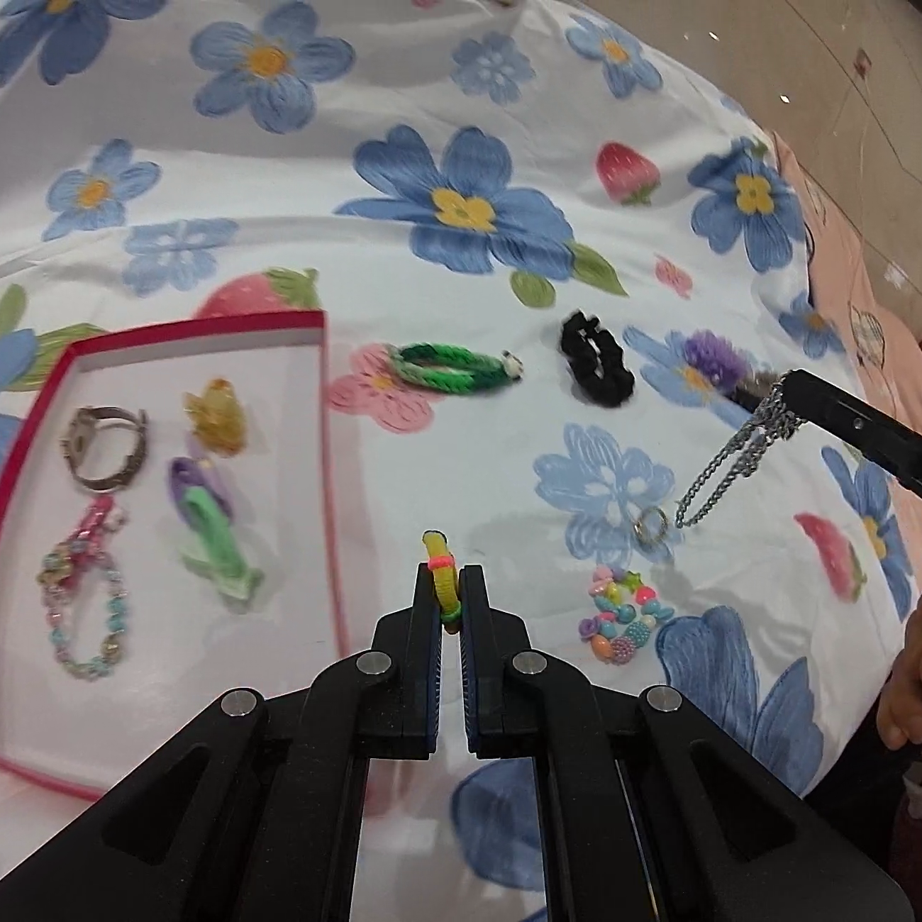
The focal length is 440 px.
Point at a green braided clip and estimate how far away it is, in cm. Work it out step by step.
Pixel: (453, 369)
Endpoints: (390, 361), (517, 378)
Size in pixels = sqrt((517 - 390)^2 + (378 - 361)^2) = 128 px
True size: about 8.8 cm
Depth = focal length * true size / size in pixels = 440 * 8.8 / 128 = 30.3 cm
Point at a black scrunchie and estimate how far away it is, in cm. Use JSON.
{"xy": [595, 357], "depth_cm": 32.0}
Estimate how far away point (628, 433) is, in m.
0.300
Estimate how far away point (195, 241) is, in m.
0.311
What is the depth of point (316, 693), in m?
0.068
